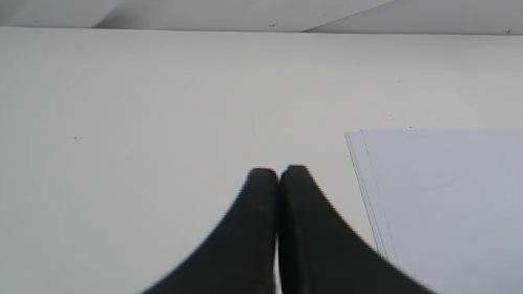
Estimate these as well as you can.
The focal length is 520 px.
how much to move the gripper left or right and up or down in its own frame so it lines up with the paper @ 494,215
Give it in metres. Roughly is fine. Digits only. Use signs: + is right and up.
[+0.17, -0.17]
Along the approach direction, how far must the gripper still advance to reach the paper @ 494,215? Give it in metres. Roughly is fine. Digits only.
0.25
